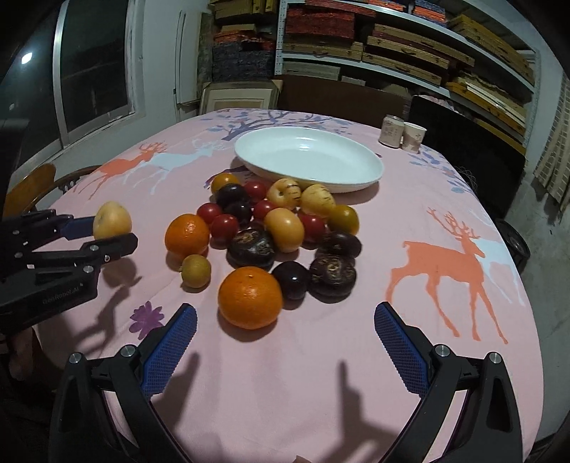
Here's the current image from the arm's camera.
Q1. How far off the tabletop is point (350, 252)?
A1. 21 mm.

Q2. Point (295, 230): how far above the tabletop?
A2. 29 mm.

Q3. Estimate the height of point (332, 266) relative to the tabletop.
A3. 20 mm.

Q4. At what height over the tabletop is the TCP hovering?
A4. 41 mm.

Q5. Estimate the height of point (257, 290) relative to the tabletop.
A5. 36 mm.

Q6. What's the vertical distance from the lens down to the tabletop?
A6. 158 mm.

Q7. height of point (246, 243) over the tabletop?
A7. 18 mm.

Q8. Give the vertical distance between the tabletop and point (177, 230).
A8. 31 mm.

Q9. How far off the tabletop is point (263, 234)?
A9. 20 mm.

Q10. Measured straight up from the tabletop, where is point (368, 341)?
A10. 0 mm.

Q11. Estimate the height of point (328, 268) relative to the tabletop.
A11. 19 mm.

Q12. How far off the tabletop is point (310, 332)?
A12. 0 mm.

